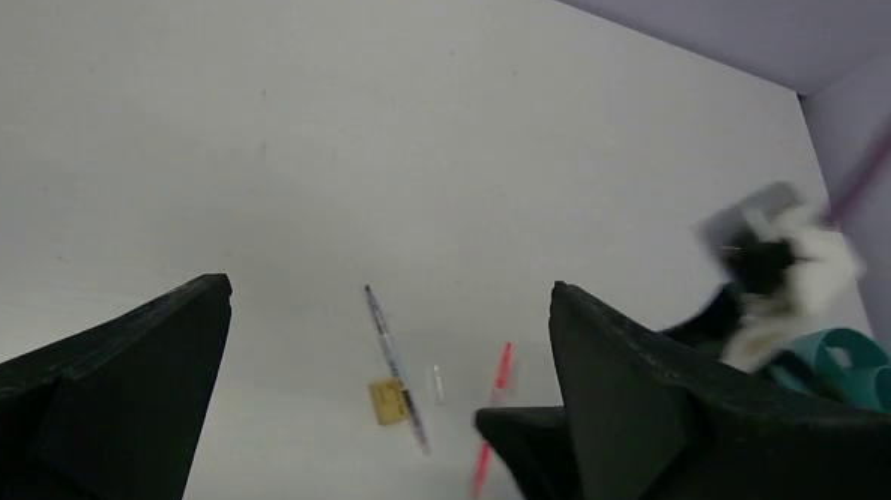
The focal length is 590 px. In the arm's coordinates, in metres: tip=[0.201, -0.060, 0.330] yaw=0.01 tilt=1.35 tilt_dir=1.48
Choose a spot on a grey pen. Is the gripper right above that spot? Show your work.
Grey pen: pixel (385, 337)
Going straight down, the gripper lands at: (221, 426)
Offset right in the picture ≈ 0.123 m
Offset up in the picture ≈ 0.079 m
Picture right, in the arm's axes = (cos(yaw), sin(yaw)) = (cos(0.01), sin(0.01)) = (1.000, 0.010)
Picture up, in the arm's axes = (-sin(yaw), cos(yaw)) = (-0.010, 1.000)
Move = offset right × picture right + offset up × picture up = 0.123 × (1.000, 0.010) + 0.079 × (-0.010, 1.000) = (0.122, 0.080) m
New position = tip + move = (0.201, -0.060) + (0.122, 0.080) = (0.323, 0.020) m
Length of the move = √(0.122² + 0.080²) = 0.146 m
Lined up (within 0.02 m)? 0.146 ≥ 0.02, so no
